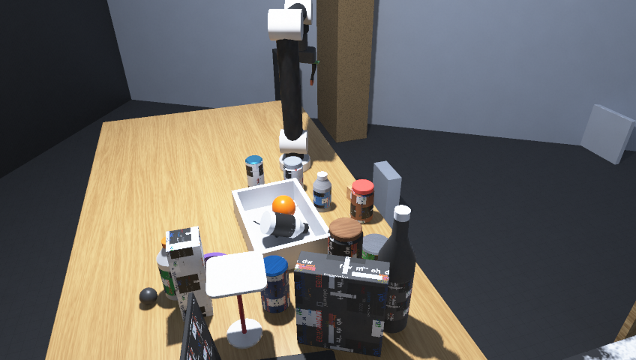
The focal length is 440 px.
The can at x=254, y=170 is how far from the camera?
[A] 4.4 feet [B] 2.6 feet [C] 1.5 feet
[A]
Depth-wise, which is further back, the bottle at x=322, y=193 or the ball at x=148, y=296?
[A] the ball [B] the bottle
[B]
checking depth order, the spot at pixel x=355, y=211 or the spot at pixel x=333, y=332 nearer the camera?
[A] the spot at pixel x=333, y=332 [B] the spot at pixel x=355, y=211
[A]
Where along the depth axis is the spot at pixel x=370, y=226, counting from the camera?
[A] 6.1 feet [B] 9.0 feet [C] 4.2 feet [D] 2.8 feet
[C]
